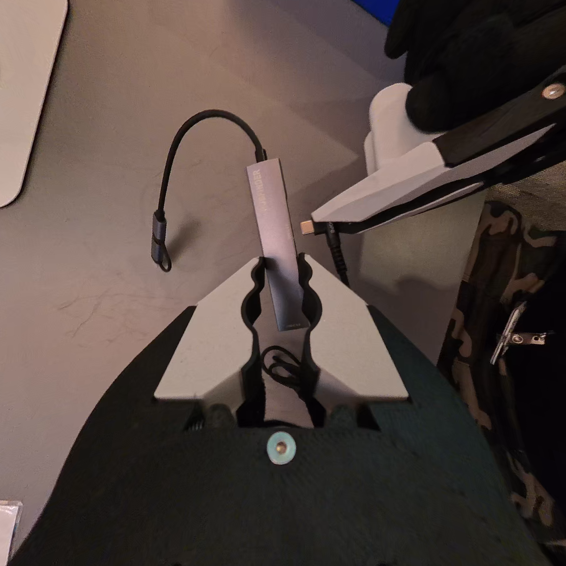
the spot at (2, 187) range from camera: 22 cm
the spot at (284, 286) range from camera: 15 cm
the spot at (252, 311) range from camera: 10 cm
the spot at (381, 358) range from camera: 7 cm
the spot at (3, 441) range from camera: 24 cm
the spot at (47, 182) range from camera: 23 cm
